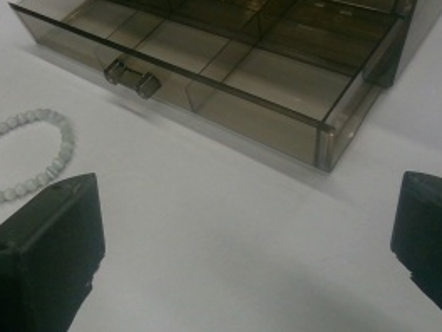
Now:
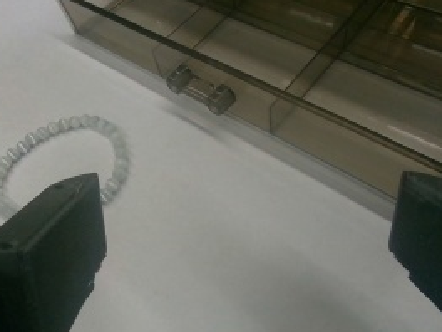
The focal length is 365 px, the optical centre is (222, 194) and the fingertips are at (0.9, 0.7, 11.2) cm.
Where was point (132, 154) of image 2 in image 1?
[77, 138]
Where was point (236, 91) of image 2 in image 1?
[160, 78]
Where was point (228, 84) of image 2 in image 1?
[153, 72]
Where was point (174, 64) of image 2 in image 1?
[111, 60]
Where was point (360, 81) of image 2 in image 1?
[274, 64]
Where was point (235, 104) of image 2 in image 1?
[160, 89]
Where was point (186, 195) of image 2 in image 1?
[120, 167]
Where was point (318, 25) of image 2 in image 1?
[241, 20]
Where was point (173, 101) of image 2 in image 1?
[113, 92]
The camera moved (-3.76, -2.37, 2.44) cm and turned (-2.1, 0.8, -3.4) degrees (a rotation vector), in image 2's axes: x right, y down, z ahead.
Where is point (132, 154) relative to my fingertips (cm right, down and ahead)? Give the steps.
In image 1: (77, 138)
Lens distortion: small
With the camera's turn undone = (77, 138) rotated by (2.1, -0.8, 3.4) degrees = (74, 115)
Parallax in x = 74 - 132 = -58 px
Pixels from centre = 74 - 222 = -148 px
Depth = (focal length * move right - pixels from centre * move ahead) / parallax = (365 * (-3.76) - (-148) * 2.44) / (-58) = (-1372.4 - (-361.12)) / (-58) = -1011.28 / (-58) = 17.4 cm
Right of the camera = (x - centre x) * depth / focal length = (132 - 222) * 17.4 / 365 = -4.3 cm
Down from the camera = (y - centre y) * depth / focal length = (154 - 194) * 17.4 / 365 = -1.9 cm
From the fingertips = (right, down, depth) - fingertips = (-4.3, -1.9, 17.4) - (0.9, 0.7, 11.2) = (-5.2, -2.6, 6.2) cm
Between the fingers? no
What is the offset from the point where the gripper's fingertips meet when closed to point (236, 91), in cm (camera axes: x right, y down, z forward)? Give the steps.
In image 1: (160, 78)
Lens distortion: small
With the camera's turn undone = (160, 78) rotated by (2.1, -0.8, 3.4) degrees = (161, 59)
Parallax in x = 161 - 236 = -75 px
Pixels from centre = 161 - 222 = -61 px
Depth = (focal length * move right - pixels from centre * move ahead) / parallax = (365 * (-3.76) - (-61) * 2.44) / (-75) = (-1372.4 - (-148.84)) / (-75) = -1223.56 / (-75) = 16.3 cm
Right of the camera = (x - centre x) * depth / focal length = (236 - 222) * 16.3 / 365 = 0.6 cm
Down from the camera = (y - centre y) * depth / focal length = (91 - 194) * 16.3 / 365 = -4.6 cm
From the fingertips = (right, down, depth) - fingertips = (0.6, -4.6, 16.3) - (0.9, 0.7, 11.2) = (-0.3, -5.3, 5.1) cm
Between the fingers? no
